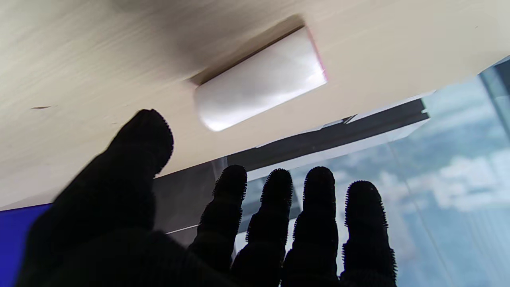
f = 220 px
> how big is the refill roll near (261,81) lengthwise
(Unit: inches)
4.0 inches.
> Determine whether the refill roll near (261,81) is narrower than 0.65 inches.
no
